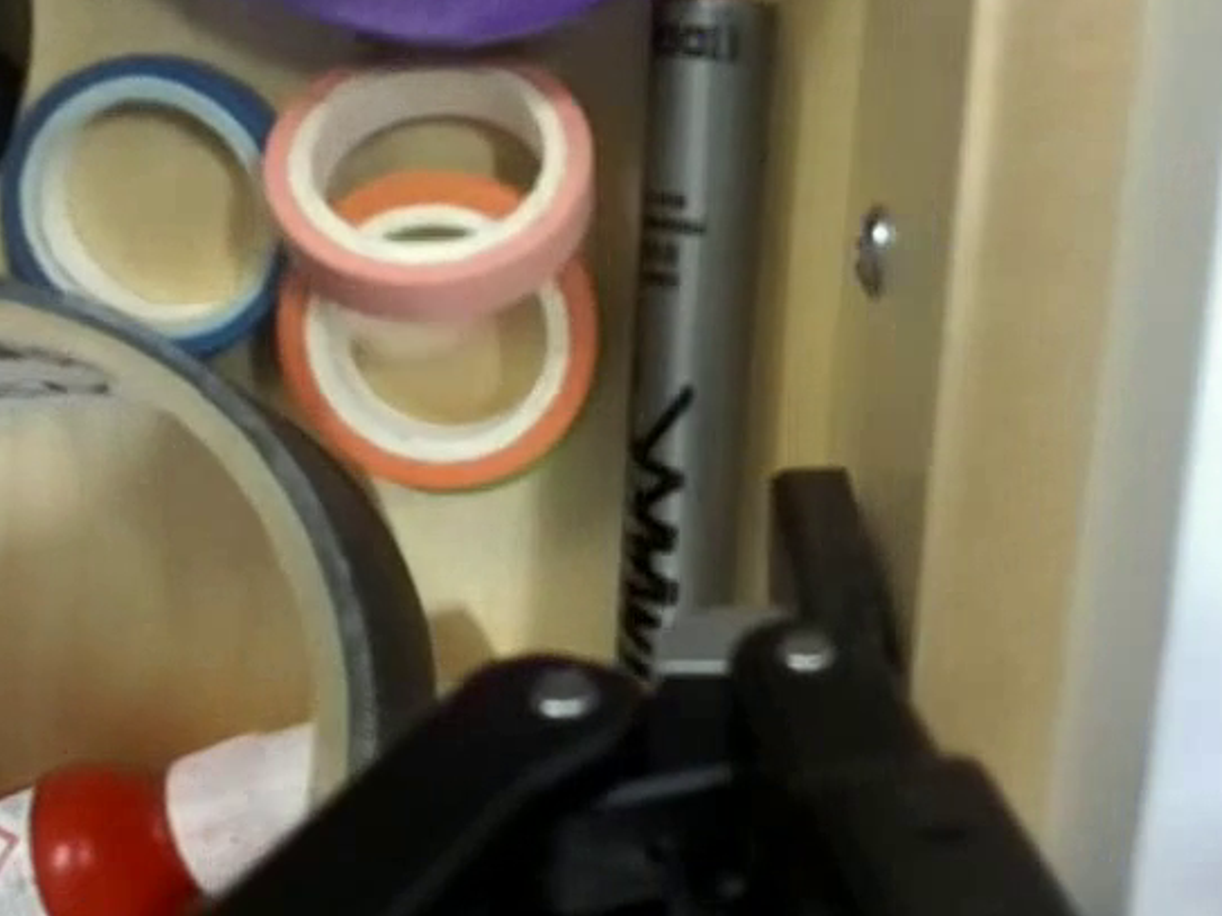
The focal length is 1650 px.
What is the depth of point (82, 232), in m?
0.235
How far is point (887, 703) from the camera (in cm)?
11.9
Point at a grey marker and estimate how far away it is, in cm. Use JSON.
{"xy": [710, 32], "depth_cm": 21.5}
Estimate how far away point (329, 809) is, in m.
0.106
